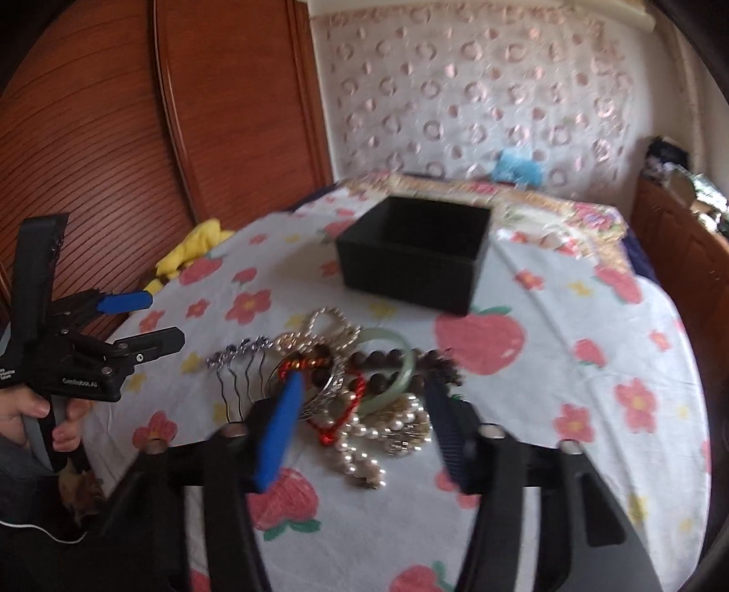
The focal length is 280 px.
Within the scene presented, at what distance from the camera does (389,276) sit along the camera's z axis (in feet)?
0.802

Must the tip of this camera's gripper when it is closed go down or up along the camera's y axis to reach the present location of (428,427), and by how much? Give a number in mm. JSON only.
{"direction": "down", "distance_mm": 34}

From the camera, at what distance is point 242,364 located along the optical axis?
222mm

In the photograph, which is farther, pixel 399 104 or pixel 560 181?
pixel 399 104

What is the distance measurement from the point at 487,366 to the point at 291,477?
15.6 centimetres

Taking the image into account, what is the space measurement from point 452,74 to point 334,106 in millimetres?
982

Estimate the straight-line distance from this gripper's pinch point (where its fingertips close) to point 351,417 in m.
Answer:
0.037

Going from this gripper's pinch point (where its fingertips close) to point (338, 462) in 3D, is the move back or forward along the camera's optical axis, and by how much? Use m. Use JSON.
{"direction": "forward", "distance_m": 0.024}

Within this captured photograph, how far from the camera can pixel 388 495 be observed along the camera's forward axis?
0.437 ft

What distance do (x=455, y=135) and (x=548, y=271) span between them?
1883mm

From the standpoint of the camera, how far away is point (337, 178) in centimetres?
230.8

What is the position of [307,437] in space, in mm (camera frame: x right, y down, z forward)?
(-37, 85, 168)

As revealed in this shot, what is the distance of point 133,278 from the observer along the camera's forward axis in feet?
2.115

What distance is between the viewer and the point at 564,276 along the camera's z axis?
0.258 metres

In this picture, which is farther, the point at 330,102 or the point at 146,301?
the point at 330,102

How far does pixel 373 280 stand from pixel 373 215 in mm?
86

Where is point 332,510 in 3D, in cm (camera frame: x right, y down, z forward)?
(-1.8, 11.6, 12.9)

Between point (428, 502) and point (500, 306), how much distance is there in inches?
7.12

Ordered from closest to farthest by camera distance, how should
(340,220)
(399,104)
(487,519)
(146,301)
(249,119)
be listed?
(487,519) < (146,301) < (340,220) < (249,119) < (399,104)

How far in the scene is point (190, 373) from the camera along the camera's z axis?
0.714ft

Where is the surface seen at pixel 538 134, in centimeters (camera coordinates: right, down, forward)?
(120.6, -118.8, 137.1)

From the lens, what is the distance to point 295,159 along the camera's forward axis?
1.136m

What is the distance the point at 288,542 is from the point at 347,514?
0.130 ft

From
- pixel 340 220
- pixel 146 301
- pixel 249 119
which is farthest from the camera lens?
pixel 249 119

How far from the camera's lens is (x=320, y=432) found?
16.2 centimetres

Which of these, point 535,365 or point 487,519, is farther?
point 535,365

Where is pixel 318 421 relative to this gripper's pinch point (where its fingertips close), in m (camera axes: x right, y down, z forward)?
(-0.029, 0.036, 0.038)
